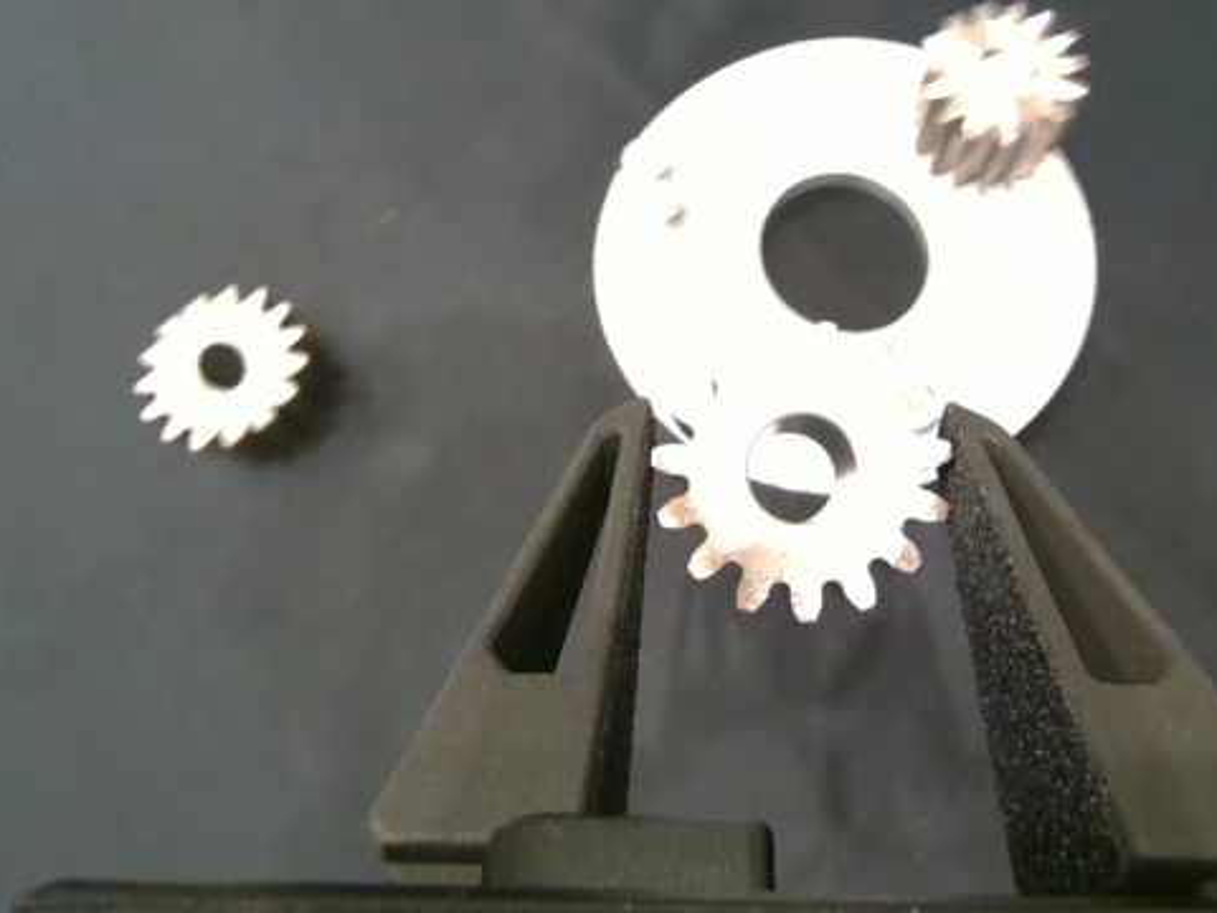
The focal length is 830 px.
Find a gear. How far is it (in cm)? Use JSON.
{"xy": [226, 358], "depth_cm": 21.5}
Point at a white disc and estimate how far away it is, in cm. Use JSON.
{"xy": [794, 123], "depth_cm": 24.5}
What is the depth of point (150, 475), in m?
0.229
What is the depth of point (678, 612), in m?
0.219
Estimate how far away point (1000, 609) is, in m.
0.094
